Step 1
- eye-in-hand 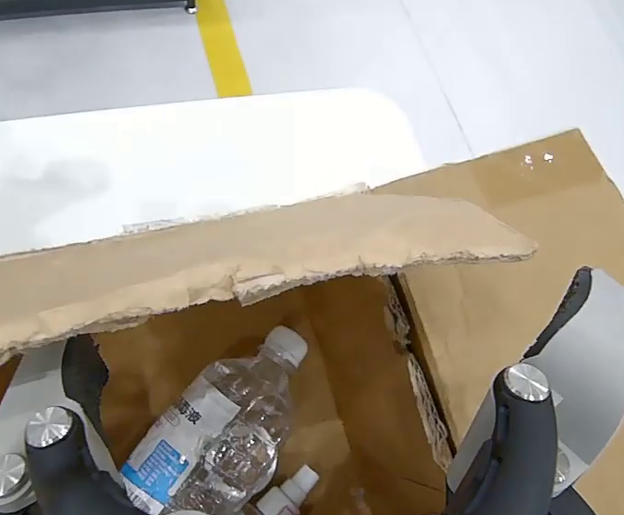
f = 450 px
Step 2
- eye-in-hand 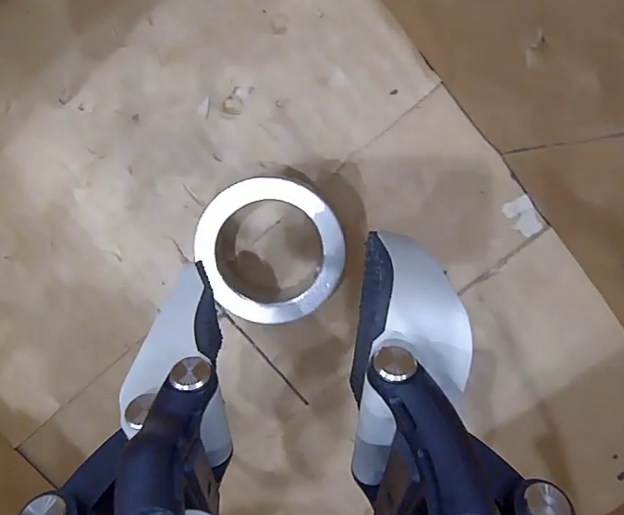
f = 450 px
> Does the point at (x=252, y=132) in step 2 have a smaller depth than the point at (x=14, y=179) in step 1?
No.
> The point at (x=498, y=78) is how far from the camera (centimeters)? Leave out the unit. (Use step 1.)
138
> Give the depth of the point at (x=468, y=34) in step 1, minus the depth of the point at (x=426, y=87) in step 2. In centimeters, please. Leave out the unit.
102
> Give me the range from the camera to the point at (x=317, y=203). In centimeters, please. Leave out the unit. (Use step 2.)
40
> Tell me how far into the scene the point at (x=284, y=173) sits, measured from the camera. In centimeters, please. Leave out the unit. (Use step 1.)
40
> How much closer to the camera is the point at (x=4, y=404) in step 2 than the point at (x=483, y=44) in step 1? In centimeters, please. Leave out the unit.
95
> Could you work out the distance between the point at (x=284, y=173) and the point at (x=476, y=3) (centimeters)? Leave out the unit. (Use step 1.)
146
